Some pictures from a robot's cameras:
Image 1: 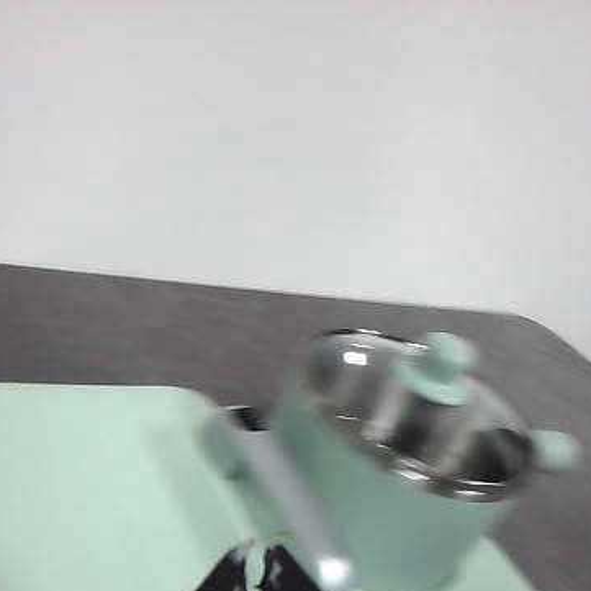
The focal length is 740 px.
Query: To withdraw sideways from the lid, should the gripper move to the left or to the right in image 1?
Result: left
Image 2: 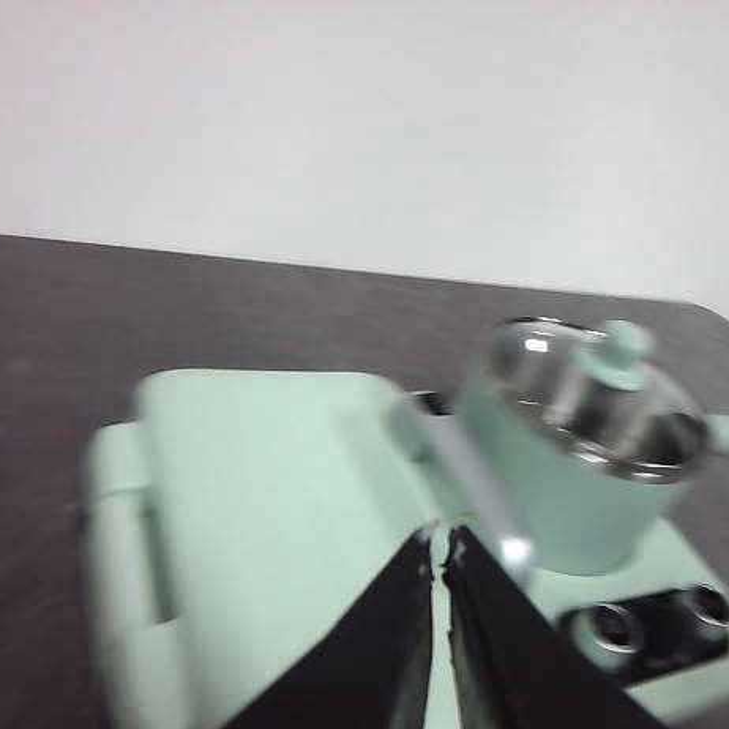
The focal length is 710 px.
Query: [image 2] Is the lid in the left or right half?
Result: right
